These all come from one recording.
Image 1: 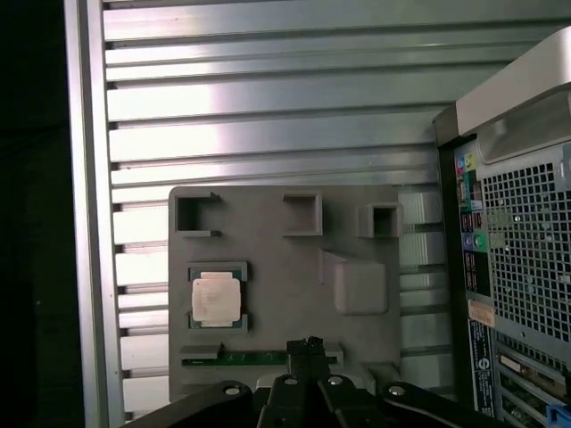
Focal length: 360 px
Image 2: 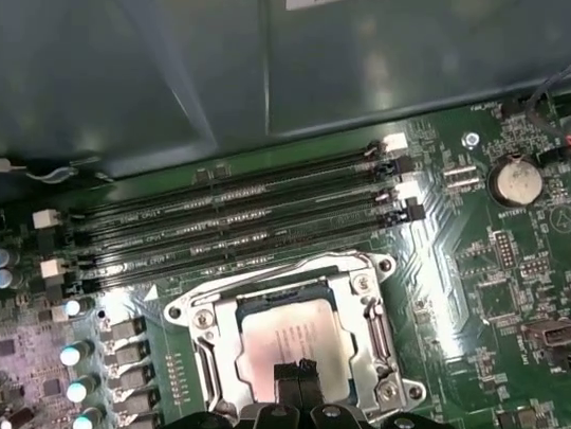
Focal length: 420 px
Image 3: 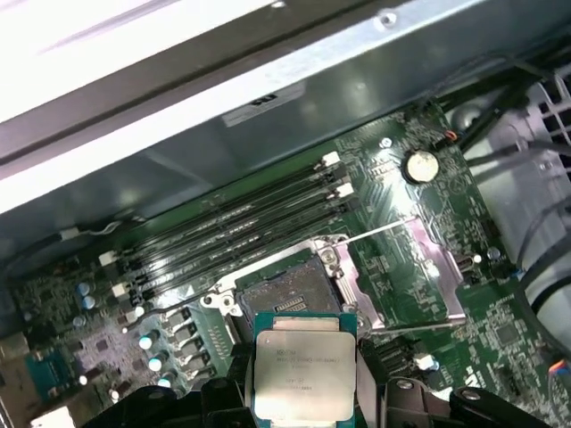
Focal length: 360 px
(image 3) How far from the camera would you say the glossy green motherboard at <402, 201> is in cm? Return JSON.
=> {"result_cm": 23.0}
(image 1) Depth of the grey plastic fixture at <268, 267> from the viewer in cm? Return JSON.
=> {"result_cm": 33.4}
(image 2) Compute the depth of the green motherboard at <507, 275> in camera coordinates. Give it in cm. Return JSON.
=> {"result_cm": 18.9}
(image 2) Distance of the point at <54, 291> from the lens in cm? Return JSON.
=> {"result_cm": 16.2}
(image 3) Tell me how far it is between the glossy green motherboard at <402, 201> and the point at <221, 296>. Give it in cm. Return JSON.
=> {"result_cm": 13.1}
